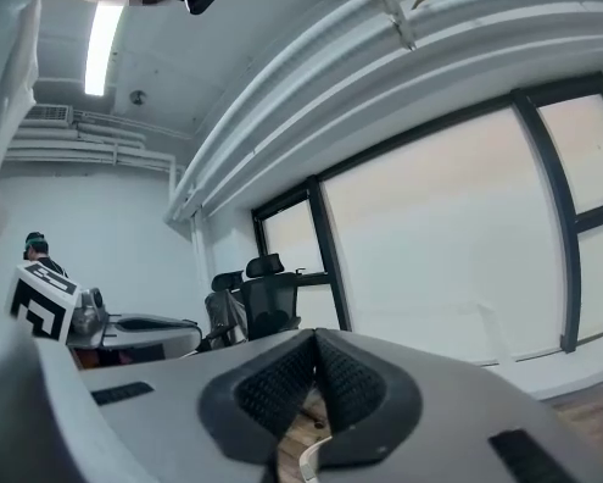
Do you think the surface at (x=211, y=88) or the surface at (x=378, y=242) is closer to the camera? The surface at (x=378, y=242).
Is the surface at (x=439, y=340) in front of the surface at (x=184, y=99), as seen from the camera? Yes.
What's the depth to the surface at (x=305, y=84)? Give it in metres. Approximately 0.84 metres.
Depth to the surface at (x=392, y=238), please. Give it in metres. Approximately 1.23 metres.
